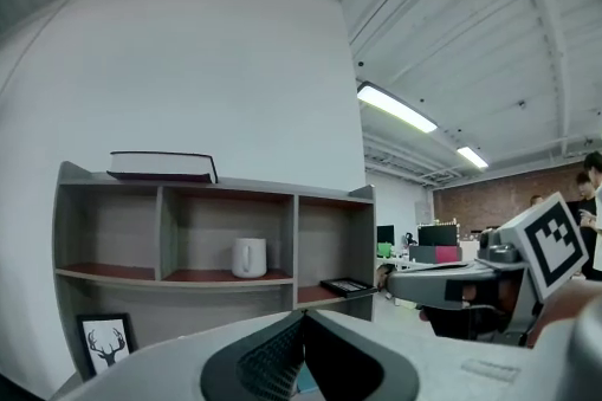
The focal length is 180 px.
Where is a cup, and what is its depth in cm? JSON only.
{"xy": [247, 257], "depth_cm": 38.8}
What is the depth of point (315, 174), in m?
0.596
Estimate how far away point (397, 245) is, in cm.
422.7
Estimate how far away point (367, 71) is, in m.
1.555
